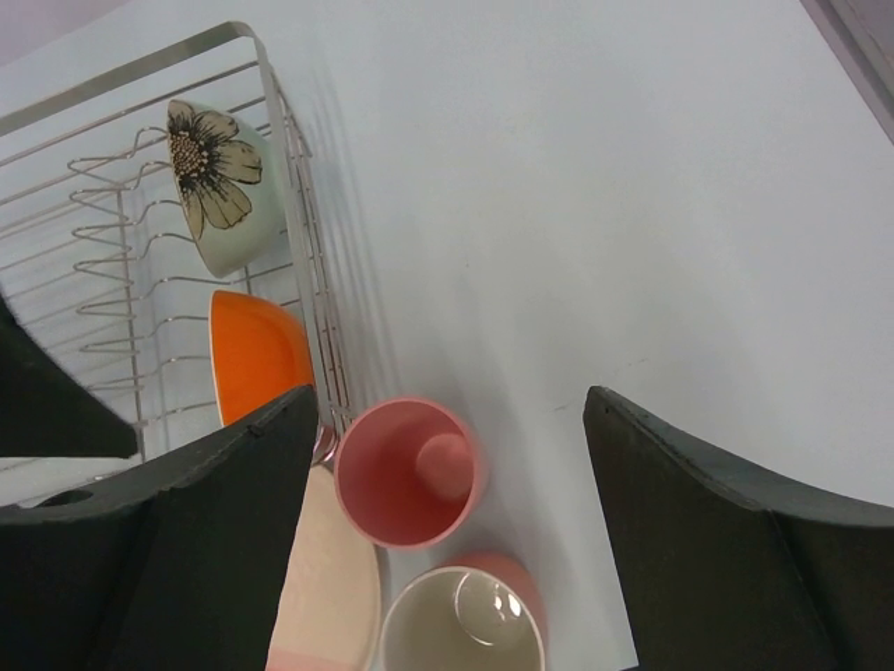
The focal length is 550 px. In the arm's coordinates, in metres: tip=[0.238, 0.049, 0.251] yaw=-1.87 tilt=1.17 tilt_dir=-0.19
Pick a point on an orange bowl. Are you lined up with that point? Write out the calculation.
Orange bowl: at (259, 343)
Going straight down, the gripper lands at: (538, 439)
Error right in the picture ≈ -0.138 m
Error up in the picture ≈ 0.047 m
Picture right, in the arm's axes = (cos(yaw), sin(yaw)) = (cos(-1.87), sin(-1.87)) = (-0.295, -0.956)
Picture up, in the arm's axes = (-sin(yaw), cos(yaw)) = (0.956, -0.295)
Move = error right · picture right + error up · picture up = -0.138 · (-0.295, -0.956) + 0.047 · (0.956, -0.295) = (0.086, 0.118) m
Goal = tip + move = (0.238, 0.049) + (0.086, 0.118) = (0.324, 0.167) m
Distance to move = √(0.086² + 0.118²) = 0.146 m
Lined up (within 0.02 m)? 0.146 ≥ 0.02, so no
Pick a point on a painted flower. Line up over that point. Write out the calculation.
Painted flower: at (210, 160)
Going straight down, the gripper lands at: (538, 439)
Error right in the picture ≈ -0.174 m
Error up in the picture ≈ 0.161 m
Picture right, in the arm's axes = (cos(yaw), sin(yaw)) = (cos(-1.87), sin(-1.87)) = (-0.295, -0.956)
Picture up, in the arm's axes = (-sin(yaw), cos(yaw)) = (0.956, -0.295)
Move = error right · picture right + error up · picture up = -0.174 · (-0.295, -0.956) + 0.161 · (0.956, -0.295) = (0.205, 0.119) m
Goal = tip + move = (0.238, 0.049) + (0.205, 0.119) = (0.443, 0.168) m
Distance to move = √(0.205² + 0.119²) = 0.237 m
Lined up before moving (within 0.02 m)? 0.237 ≥ 0.02, so no
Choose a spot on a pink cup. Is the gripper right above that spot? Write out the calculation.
Pink cup: at (411, 469)
Going straight down, the gripper lands at: (538, 439)
Error right in the picture ≈ -0.085 m
Error up in the picture ≈ -0.019 m
Picture right, in the arm's axes = (cos(yaw), sin(yaw)) = (cos(-1.87), sin(-1.87)) = (-0.295, -0.956)
Picture up, in the arm's axes = (-sin(yaw), cos(yaw)) = (0.956, -0.295)
Move = error right · picture right + error up · picture up = -0.085 · (-0.295, -0.956) + (-0.019) · (0.956, -0.295) = (0.007, 0.087) m
Goal = tip + move = (0.238, 0.049) + (0.007, 0.087) = (0.245, 0.136) m
Distance to move = √(0.007² + 0.087²) = 0.087 m
Lined up (within 0.02 m)? 0.087 ≥ 0.02, so no
